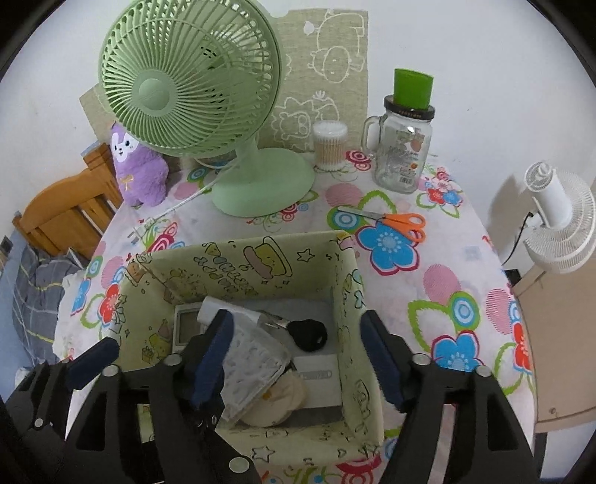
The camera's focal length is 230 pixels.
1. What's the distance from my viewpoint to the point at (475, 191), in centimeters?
47.3 centimeters or so.
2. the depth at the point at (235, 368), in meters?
The point at (235, 368) sits about 0.155 meters away.
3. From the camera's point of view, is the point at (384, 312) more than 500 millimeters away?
Nope.
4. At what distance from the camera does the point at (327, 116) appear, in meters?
It's roughly 0.364 meters from the lens.
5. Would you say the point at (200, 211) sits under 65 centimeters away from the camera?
Yep.
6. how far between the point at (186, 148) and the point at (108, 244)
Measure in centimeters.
Just about 29.9 centimeters.
